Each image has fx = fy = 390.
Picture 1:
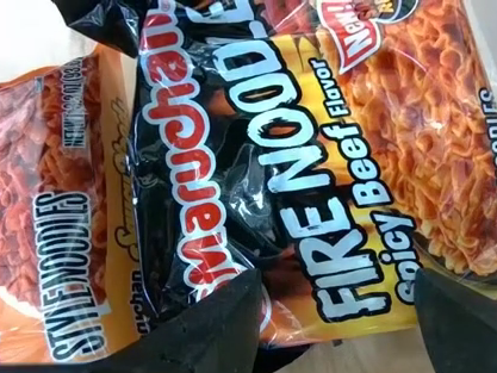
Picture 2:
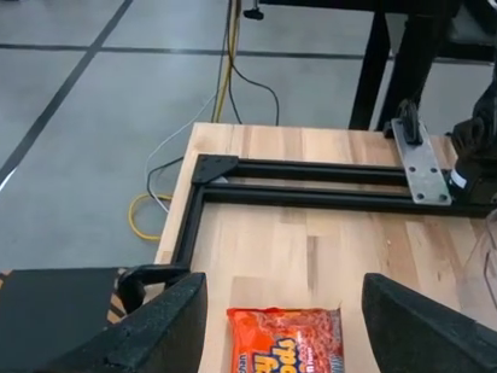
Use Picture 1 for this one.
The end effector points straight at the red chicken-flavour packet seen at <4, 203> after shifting ninety-eight millimetres to the left and twenty-one millimetres up.
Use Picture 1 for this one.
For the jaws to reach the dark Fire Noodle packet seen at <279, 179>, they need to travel seventeen millimetres to the left, thirty millimetres up and five millimetres forward.
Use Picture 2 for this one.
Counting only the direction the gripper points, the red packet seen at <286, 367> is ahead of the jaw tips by one hundred ninety-three millimetres.
